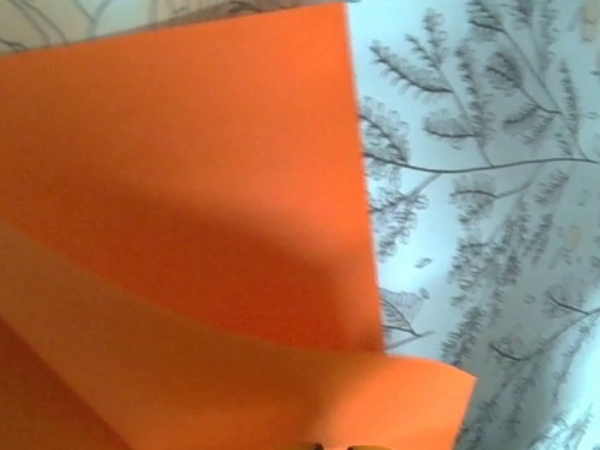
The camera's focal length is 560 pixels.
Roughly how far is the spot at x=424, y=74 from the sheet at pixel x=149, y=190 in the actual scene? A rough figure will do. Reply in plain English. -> The estimated distance from the sheet at pixel x=149, y=190 to the spot at x=424, y=74 is 64 millimetres.
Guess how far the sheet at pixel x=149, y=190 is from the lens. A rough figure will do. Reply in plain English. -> The sheet at pixel x=149, y=190 is at a depth of 85 millimetres.
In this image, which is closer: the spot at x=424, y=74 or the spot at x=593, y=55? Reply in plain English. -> When the spot at x=424, y=74 and the spot at x=593, y=55 are compared by distance to the camera, the closer is the spot at x=424, y=74.
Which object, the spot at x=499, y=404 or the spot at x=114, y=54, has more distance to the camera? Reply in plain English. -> Ranking the spot at x=499, y=404 and the spot at x=114, y=54 by depth, the farther comes out as the spot at x=499, y=404.
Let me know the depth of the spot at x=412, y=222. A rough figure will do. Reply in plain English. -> The z-distance from the camera to the spot at x=412, y=222 is 125 millimetres.
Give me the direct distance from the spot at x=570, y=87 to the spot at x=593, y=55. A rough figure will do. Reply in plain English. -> Taking depth into account, the spot at x=570, y=87 and the spot at x=593, y=55 are 16 millimetres apart.
